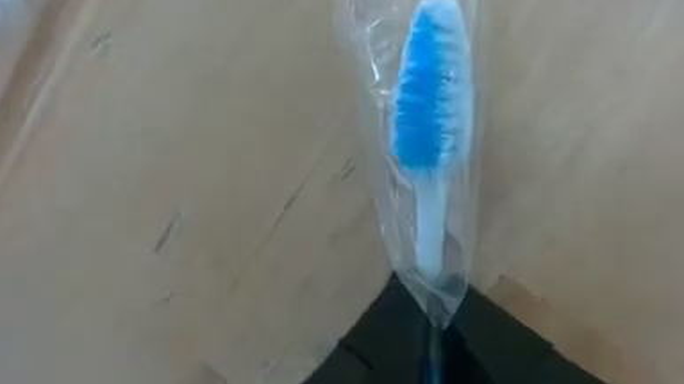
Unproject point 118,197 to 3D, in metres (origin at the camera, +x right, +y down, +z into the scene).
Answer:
(-0.046, 0.001, 0.123)

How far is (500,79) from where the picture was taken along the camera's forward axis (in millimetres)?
112

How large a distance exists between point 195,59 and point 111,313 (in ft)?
0.18

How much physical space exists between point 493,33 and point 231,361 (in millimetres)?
86

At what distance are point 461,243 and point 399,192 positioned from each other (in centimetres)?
1.6

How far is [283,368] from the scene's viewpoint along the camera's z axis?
12.2 cm

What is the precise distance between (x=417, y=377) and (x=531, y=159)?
60 millimetres

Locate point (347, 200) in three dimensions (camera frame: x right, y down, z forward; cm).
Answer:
(0.1, 0.2, 11.8)

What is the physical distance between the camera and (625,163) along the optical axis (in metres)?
0.11

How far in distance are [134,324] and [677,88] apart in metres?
0.12

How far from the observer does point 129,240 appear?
12.4 centimetres

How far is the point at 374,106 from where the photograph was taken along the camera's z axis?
11.6 centimetres

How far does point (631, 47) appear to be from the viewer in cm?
10.9

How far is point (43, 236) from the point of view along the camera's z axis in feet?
0.41

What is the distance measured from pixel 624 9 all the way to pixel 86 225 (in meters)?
0.12

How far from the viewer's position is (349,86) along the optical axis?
116 millimetres

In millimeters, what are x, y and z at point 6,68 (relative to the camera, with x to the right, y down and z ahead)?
(-70, -26, 124)

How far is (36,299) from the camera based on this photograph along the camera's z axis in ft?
0.42
